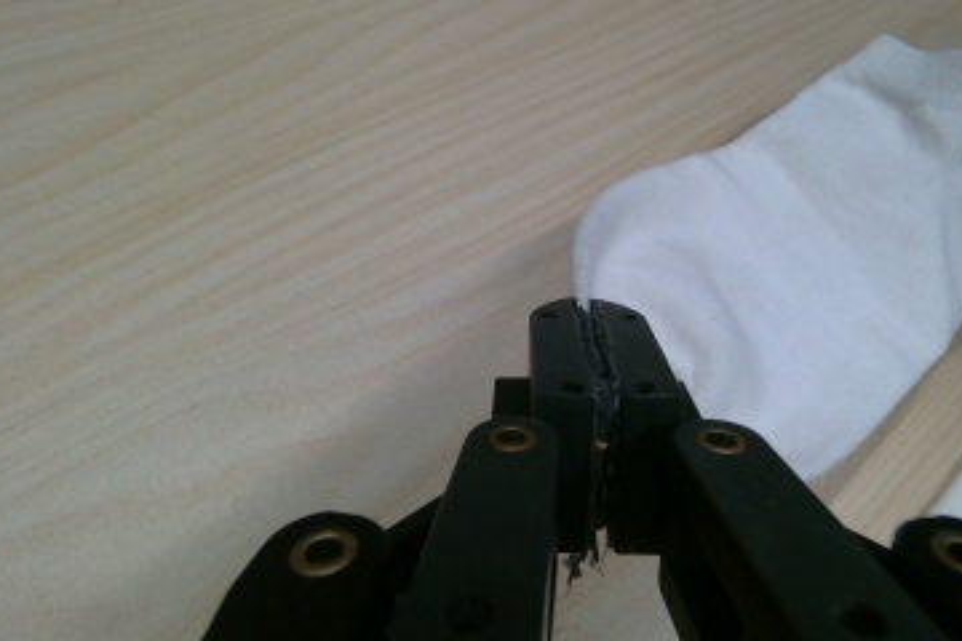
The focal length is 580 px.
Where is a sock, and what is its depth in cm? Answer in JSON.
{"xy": [808, 247], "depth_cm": 16.6}
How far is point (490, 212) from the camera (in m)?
0.17
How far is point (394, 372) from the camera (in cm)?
14.3
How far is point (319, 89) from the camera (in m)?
0.18
